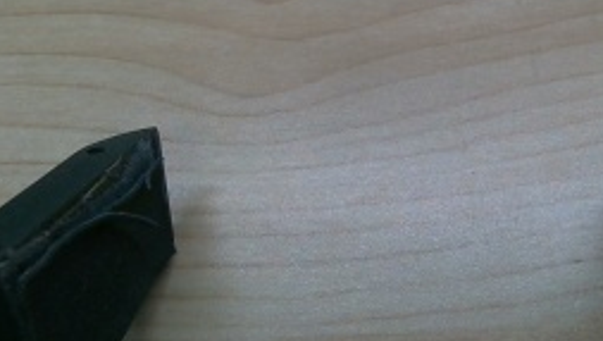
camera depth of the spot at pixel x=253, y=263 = 10 cm.
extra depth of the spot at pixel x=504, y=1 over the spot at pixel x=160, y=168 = 3 cm.
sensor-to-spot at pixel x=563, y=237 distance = 9 cm.
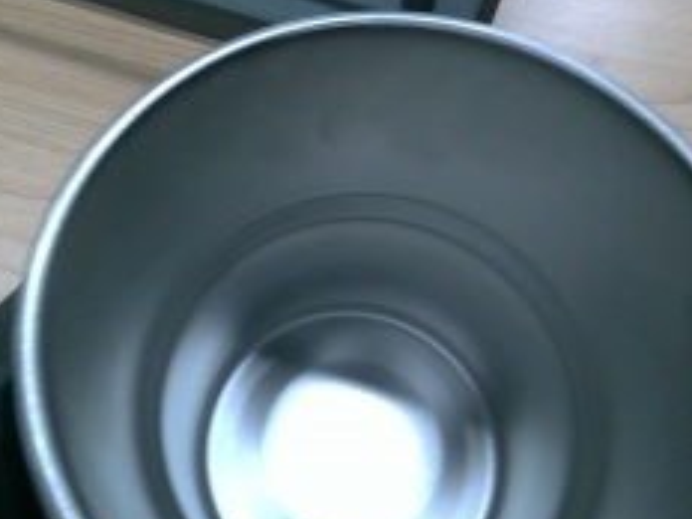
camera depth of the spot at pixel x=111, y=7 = 20 cm.
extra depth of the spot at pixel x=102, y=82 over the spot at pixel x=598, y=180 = 11 cm.
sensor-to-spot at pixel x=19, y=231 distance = 16 cm.
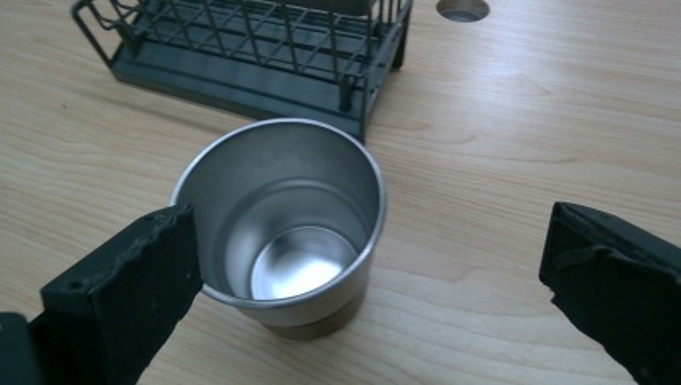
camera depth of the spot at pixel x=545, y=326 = 18 cm.
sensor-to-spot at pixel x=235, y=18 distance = 28 cm.
